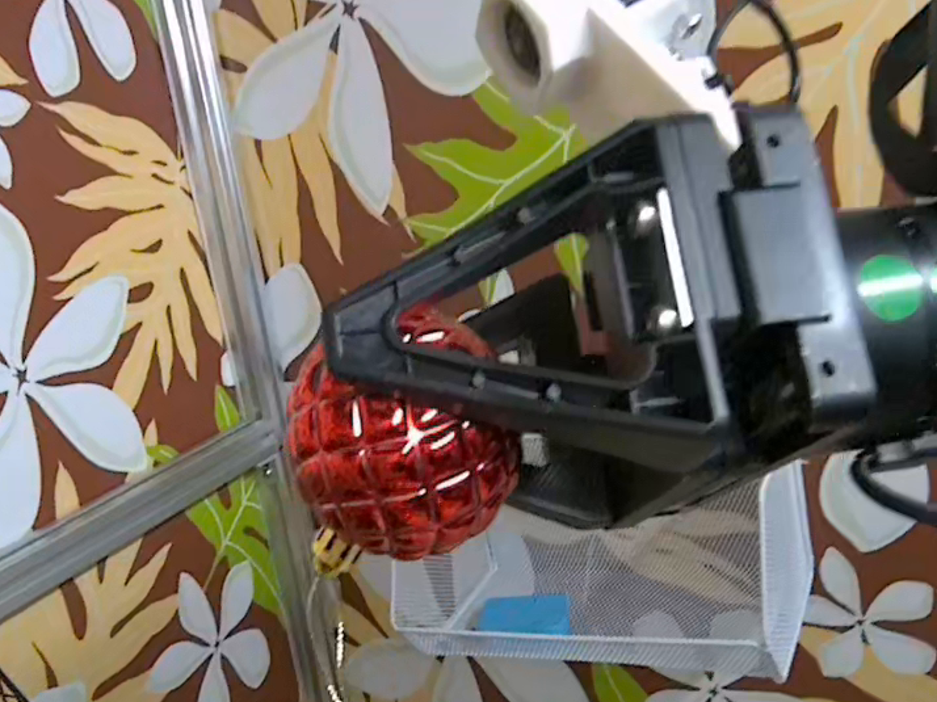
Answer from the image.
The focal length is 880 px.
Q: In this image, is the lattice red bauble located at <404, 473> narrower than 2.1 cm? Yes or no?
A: no
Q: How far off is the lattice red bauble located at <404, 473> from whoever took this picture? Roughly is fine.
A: 18 cm
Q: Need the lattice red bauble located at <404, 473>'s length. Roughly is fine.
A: 5 cm
